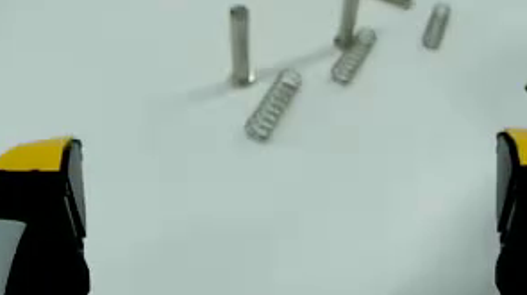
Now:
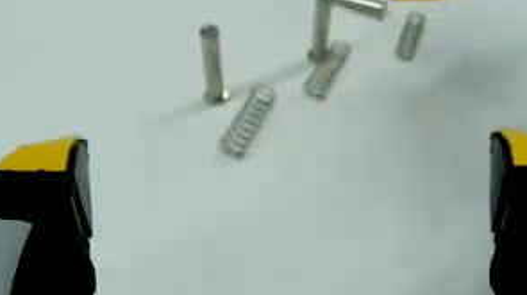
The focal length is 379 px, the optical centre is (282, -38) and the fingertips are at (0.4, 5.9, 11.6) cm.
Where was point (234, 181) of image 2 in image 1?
[256, 165]
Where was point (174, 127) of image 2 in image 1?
[197, 109]
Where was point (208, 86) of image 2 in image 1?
[234, 69]
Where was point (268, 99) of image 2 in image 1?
[295, 83]
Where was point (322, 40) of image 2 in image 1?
[349, 26]
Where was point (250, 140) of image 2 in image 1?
[275, 124]
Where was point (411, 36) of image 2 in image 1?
[437, 26]
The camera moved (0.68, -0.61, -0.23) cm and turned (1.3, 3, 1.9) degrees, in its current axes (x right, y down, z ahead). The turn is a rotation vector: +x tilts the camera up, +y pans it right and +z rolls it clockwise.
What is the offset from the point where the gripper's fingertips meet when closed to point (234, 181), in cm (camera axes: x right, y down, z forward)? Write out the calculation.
Match in image 1: (256, 165)
Lens distortion: too large to triangulate
Depth by eye ≈ 18.6 cm
Right of the camera ≈ -2.7 cm
Down from the camera ≈ 12.2 cm
From the fingertips = (right, down, depth) - fingertips = (-2.7, 12.2, 18.6) - (0.4, 5.9, 11.6) = (-3.1, 6.3, 7.0) cm
Between the fingers? no
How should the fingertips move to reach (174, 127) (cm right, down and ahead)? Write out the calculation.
Match in image 1: (197, 109)
Lens distortion: too large to triangulate
Depth by eye ≈ 21.7 cm
Right of the camera ≈ -6.9 cm
Down from the camera ≈ 10.4 cm
From the fingertips = (right, down, depth) - fingertips = (-6.9, 10.4, 21.7) - (0.4, 5.9, 11.6) = (-7.3, 4.5, 10.1) cm
Between the fingers? no
